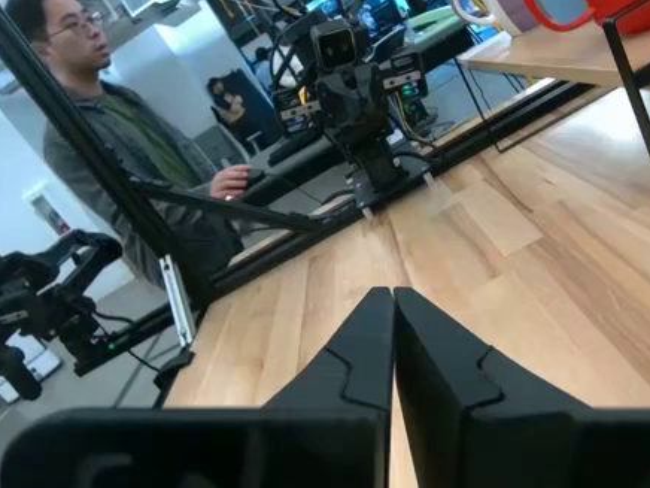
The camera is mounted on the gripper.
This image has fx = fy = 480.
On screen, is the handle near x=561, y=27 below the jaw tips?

no

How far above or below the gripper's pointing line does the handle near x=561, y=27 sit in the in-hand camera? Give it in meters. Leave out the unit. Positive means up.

+0.065

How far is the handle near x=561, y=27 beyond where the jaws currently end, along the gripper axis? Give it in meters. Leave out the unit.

0.269

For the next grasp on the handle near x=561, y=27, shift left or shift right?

right

